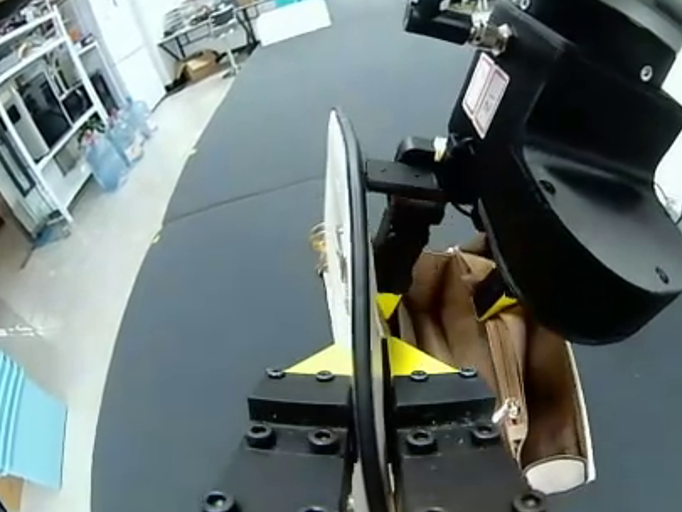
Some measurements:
Which object lies further away from the lens, the spot at 339,73 or the spot at 108,32? Answer in JSON. Answer: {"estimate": "spot at 108,32"}
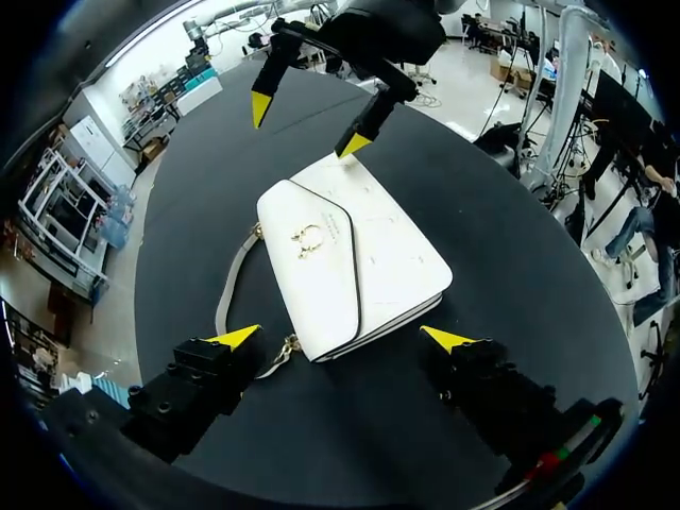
Which object lies further away from the lens, the spot at 186,158 or the spot at 418,97? Answer in JSON. Answer: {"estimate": "spot at 418,97"}
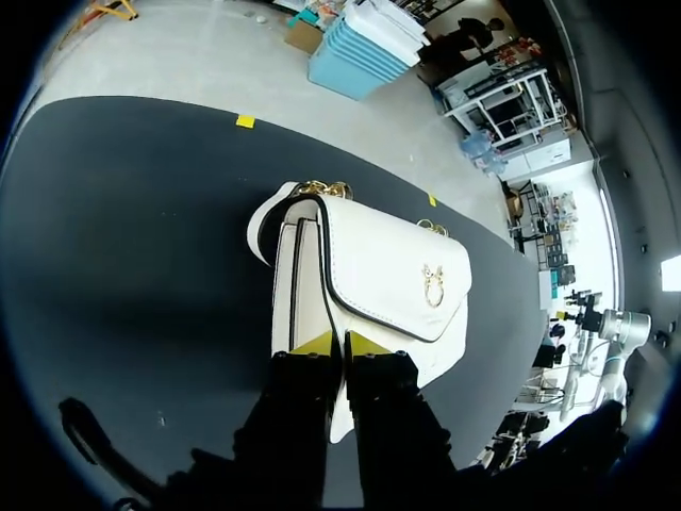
Which object lies further away from the lens, the spot at 304,302 or the spot at 493,251? Answer in JSON. Answer: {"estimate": "spot at 493,251"}
